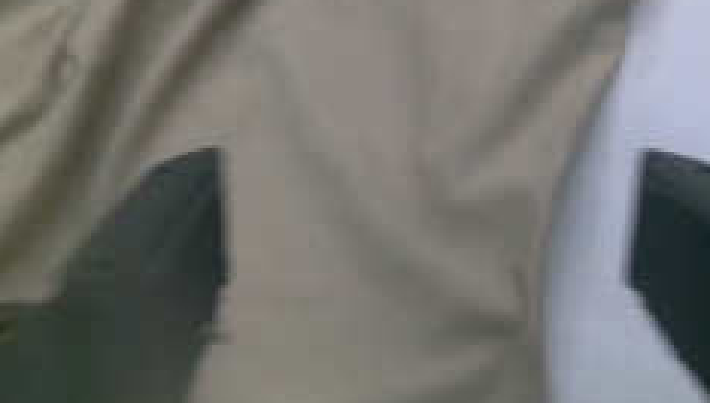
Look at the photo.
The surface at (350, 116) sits 20 centimeters from the camera.
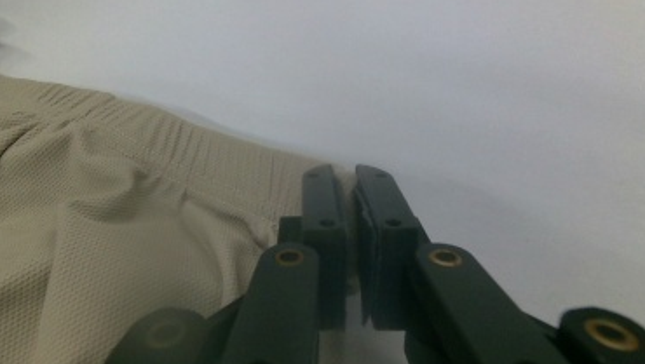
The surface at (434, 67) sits 16 centimeters from the camera.
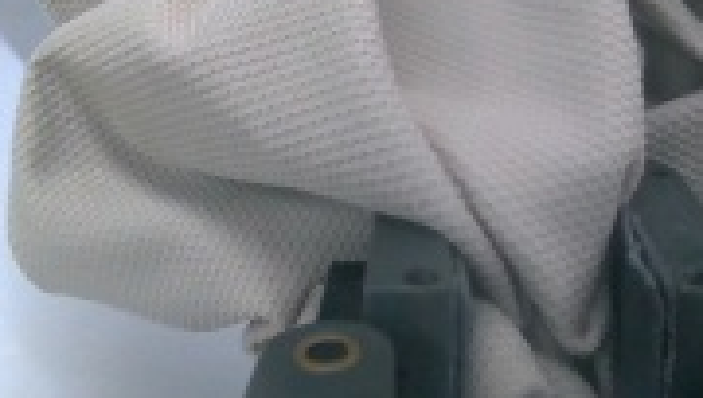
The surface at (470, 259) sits 9 centimeters from the camera.
